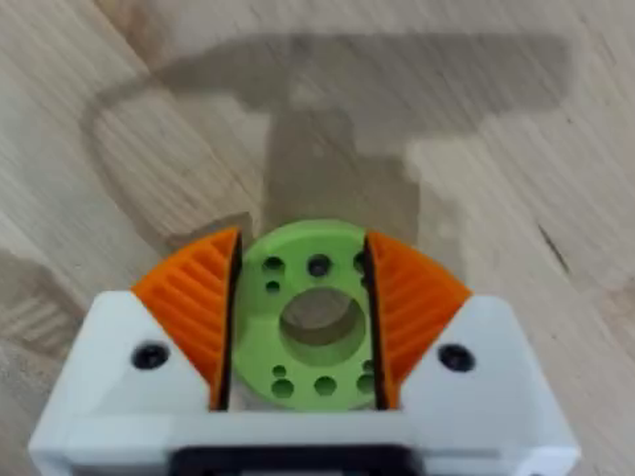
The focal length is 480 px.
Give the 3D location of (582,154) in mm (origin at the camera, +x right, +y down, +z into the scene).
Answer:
(114, -36, 214)

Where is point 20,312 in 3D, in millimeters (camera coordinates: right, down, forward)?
(-139, 35, 219)

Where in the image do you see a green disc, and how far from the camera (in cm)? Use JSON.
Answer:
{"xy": [316, 377], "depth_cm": 20.6}

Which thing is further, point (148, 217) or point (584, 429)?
point (584, 429)

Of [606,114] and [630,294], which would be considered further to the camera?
[630,294]

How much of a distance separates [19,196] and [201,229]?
0.265 ft

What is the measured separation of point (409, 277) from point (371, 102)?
7.7 centimetres

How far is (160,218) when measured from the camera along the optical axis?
21.1 cm

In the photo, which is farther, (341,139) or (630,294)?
(630,294)

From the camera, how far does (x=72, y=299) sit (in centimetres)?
21.9

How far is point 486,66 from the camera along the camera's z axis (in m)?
0.20

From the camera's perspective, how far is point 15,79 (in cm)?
19.1

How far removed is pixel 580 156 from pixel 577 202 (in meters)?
0.02

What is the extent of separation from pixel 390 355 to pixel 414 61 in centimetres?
12.1

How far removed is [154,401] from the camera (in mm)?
119

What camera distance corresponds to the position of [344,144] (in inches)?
8.14

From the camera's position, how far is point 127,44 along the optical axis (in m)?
0.19

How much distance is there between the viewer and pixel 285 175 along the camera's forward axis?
209 mm
